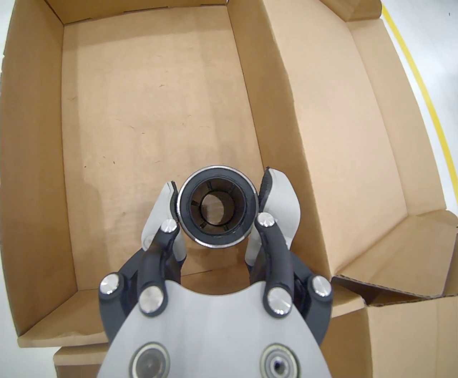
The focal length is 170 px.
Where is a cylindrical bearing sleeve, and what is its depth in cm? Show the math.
Pixel: (217, 236)
Edges: (202, 245), (231, 168)
Apparent span = sqrt((231 - 202)^2 + (245 - 168)^2) = 82 px
Actual span: about 5.0 cm
Distance = focal length * actual span / apparent span = 170 * 5.0 / 82 = 10.4 cm
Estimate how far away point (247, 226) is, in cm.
10.3
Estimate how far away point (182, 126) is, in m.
0.179
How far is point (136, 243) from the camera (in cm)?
16.4
